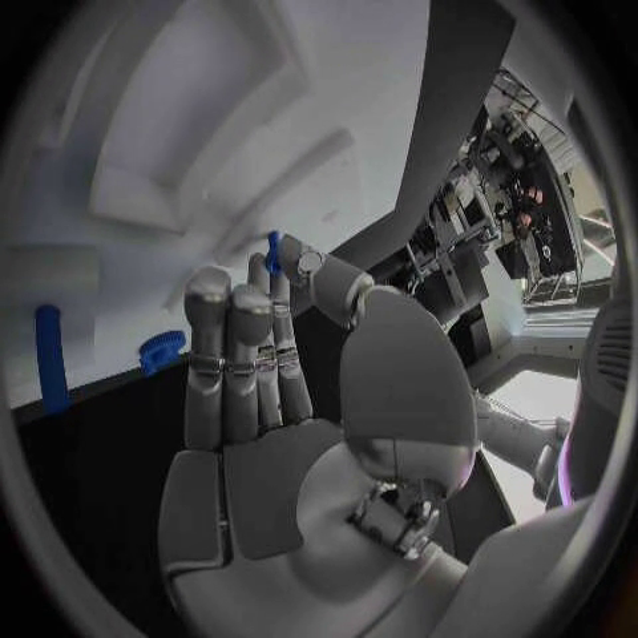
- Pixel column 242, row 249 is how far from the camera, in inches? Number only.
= 5.0
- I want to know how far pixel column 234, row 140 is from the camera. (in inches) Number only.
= 2.1
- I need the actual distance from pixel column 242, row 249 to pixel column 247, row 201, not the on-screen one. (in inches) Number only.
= 1.7
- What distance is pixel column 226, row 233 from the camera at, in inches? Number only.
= 4.0
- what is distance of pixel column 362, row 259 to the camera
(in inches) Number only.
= 16.5
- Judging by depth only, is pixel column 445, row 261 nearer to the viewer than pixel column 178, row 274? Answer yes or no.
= no
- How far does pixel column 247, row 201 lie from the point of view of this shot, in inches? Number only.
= 3.5
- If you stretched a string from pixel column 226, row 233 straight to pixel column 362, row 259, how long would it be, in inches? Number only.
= 14.6
